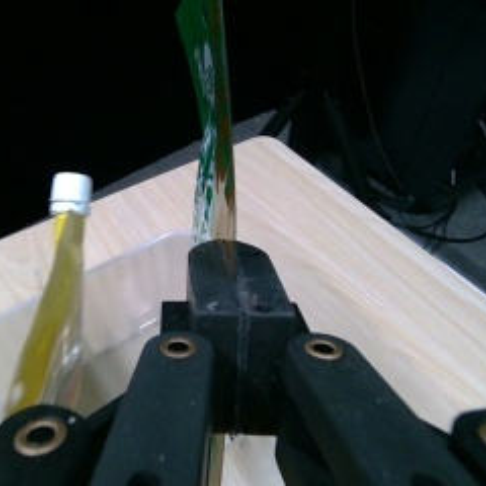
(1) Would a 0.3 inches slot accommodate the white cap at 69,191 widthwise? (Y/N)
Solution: N.
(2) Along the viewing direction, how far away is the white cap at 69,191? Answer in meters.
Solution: 0.227 meters.
